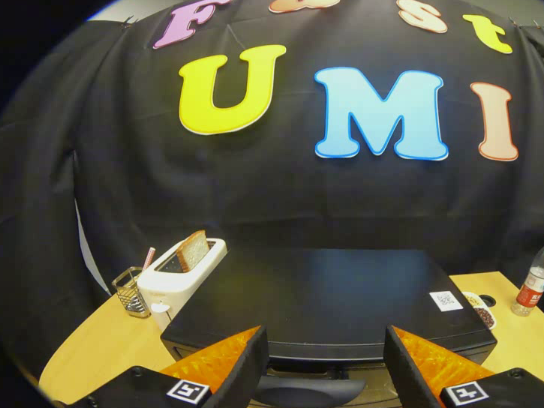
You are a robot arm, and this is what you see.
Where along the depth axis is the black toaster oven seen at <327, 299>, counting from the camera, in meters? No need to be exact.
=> About 0.23 m
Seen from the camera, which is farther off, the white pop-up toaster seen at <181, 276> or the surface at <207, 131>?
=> The surface at <207, 131>
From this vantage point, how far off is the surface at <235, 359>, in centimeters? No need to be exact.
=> About 9 cm
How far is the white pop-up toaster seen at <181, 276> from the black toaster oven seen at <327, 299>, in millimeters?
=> About 237 mm
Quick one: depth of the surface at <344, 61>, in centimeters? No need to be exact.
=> About 51 cm
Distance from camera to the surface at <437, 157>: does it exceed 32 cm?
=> Yes
